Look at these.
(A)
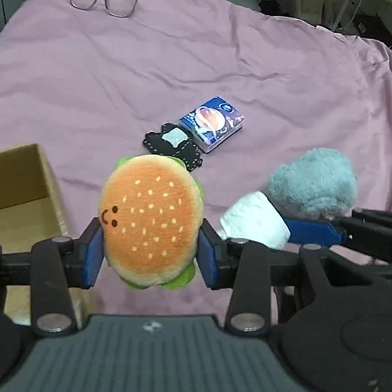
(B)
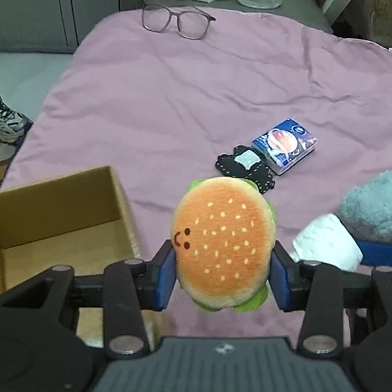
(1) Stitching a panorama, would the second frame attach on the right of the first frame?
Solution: no
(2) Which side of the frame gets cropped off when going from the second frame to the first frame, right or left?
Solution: left
